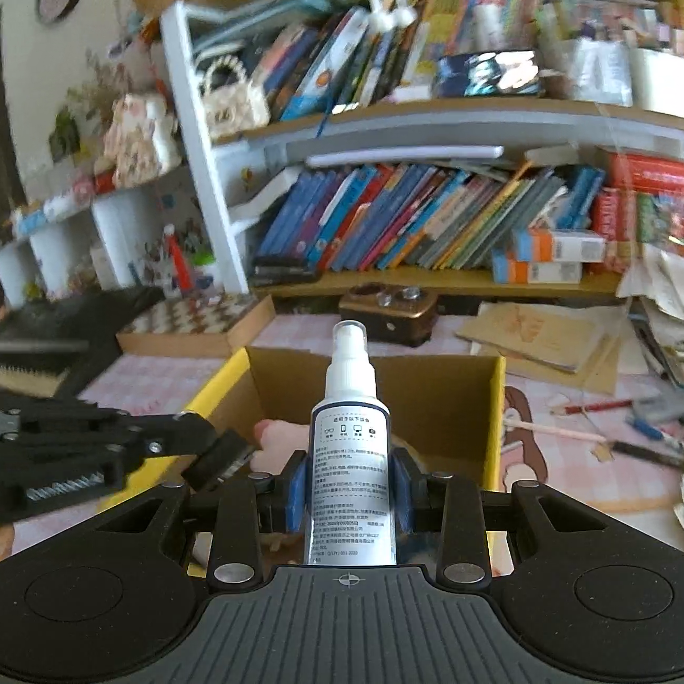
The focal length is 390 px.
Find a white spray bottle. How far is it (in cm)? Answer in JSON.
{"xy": [350, 506], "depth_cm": 11.0}
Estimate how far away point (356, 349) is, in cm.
15.6
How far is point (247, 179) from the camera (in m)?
0.72
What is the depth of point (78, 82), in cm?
61.5
